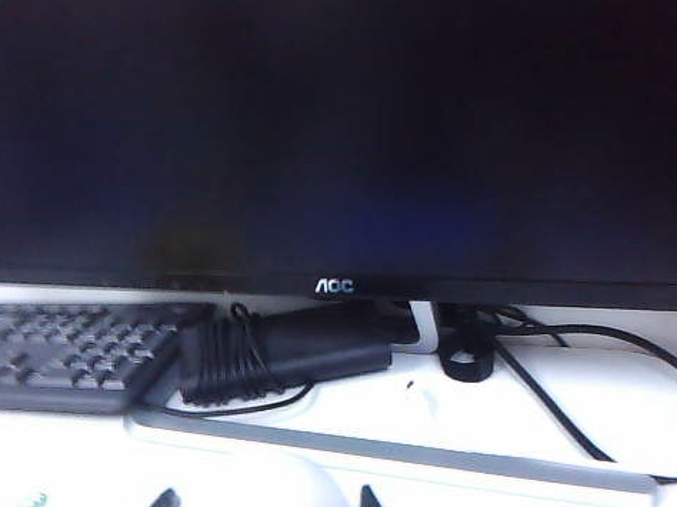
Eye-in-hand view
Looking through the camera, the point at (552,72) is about 12.3in away.
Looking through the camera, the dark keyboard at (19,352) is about 19.2in away.
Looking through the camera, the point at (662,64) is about 11.7in away.
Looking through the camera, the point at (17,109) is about 16.0in away.
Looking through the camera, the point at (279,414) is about 16.9in away.
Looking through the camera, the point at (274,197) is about 15.0in away.
